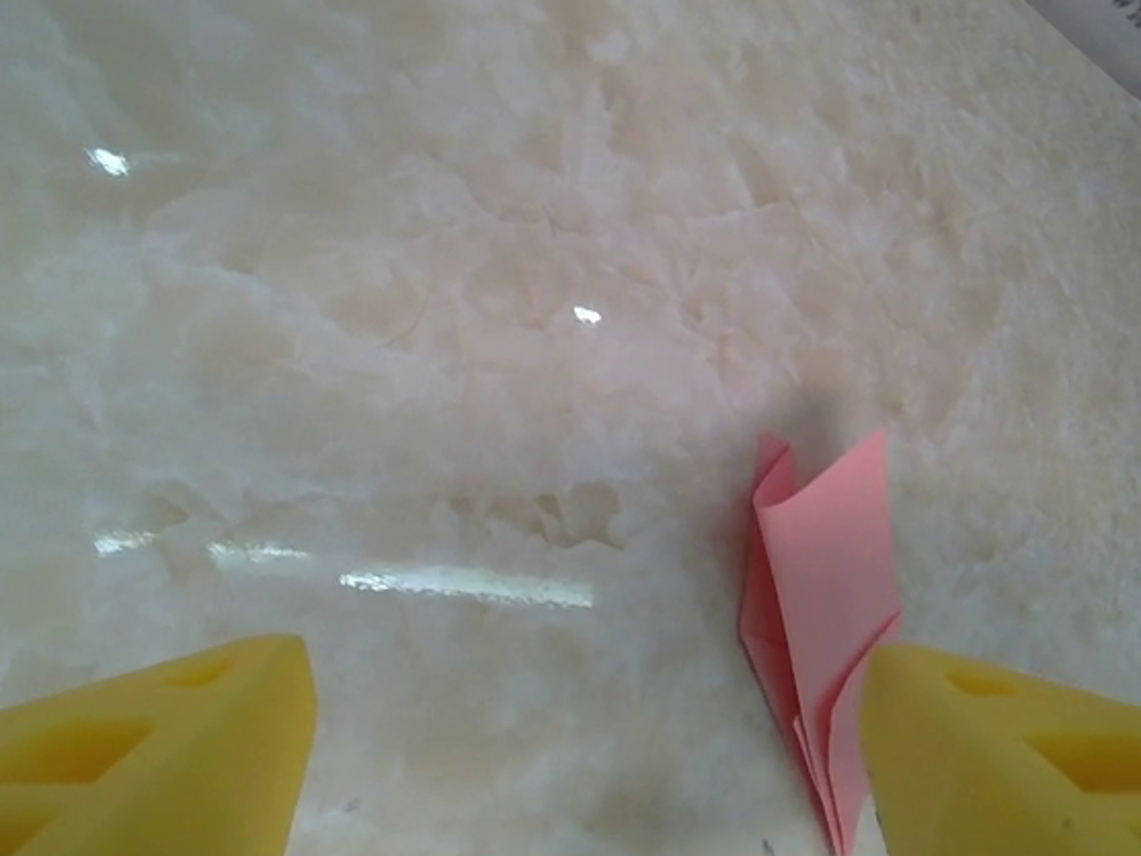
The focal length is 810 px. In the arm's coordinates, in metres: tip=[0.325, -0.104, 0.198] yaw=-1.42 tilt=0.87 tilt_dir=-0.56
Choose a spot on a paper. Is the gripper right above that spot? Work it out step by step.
Paper: pixel (821, 602)
Where the gripper would land: (202, 579)
Error right in the image ≈ 0.277 m
Error up in the image ≈ -0.021 m
Image right, in the arm's axes = (cos(yaw), sin(yaw)) = (cos(-1.42), sin(-1.42)) = (0.150, -0.989)
Image up, in the arm's axes = (-sin(yaw), cos(yaw)) = (0.989, 0.150)
Move = error right × image right + error up × image up = 0.277 × (0.150, -0.989) + (-0.021) × (0.989, 0.150) = (0.021, -0.277) m
New position = tip + move = (0.325, -0.104) + (0.021, -0.277) = (0.346, -0.381) m
Distance to move = √(0.021² + (-0.277)²) = 0.278 m
Lined up (within 0.02 m)? 0.278 ≥ 0.02, so no
